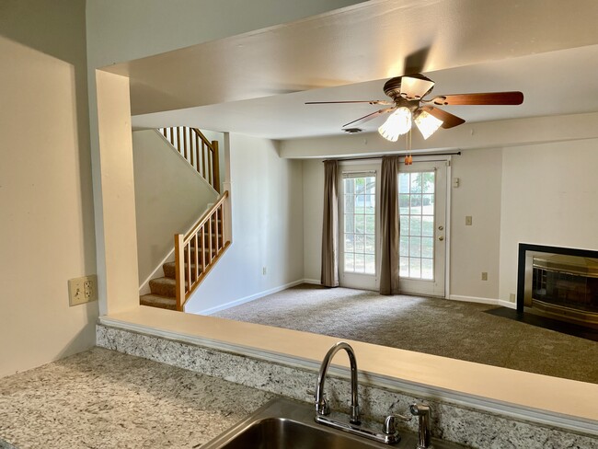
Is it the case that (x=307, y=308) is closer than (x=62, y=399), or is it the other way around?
(x=62, y=399)

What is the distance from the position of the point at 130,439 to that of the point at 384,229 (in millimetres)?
5512

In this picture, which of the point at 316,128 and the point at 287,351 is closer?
the point at 287,351

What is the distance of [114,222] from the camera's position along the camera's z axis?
1.75 m

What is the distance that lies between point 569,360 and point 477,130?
275 centimetres

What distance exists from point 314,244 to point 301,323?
8.25ft

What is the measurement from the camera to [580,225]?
4.58m

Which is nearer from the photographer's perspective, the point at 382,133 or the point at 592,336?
the point at 382,133

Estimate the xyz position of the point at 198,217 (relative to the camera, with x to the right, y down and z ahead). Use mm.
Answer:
(-1536, -105, 6250)

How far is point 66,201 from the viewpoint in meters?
1.62

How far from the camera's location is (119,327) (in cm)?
169

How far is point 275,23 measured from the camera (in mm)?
1162

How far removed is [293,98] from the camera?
364 cm

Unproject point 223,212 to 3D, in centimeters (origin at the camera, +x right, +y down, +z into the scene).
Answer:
(-104, -17, 562)

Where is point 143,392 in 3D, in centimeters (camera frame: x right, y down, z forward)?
(-51, 55, 133)

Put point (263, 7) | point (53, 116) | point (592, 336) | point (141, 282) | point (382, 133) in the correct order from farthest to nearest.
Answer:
point (141, 282), point (592, 336), point (382, 133), point (53, 116), point (263, 7)

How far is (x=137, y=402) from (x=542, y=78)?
11.2 ft

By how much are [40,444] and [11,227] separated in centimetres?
78

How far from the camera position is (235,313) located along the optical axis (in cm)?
537

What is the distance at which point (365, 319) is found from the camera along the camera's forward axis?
5.01 metres

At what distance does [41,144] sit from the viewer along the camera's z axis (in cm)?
154

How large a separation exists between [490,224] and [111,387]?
5366mm

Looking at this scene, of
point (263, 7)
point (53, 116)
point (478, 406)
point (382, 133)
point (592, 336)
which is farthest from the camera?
point (592, 336)
